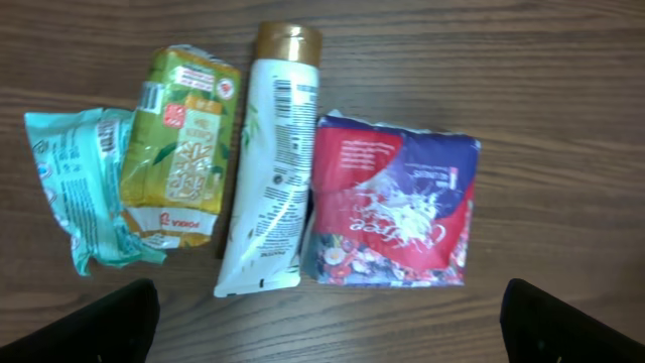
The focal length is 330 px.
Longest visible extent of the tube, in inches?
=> 8.2 inches
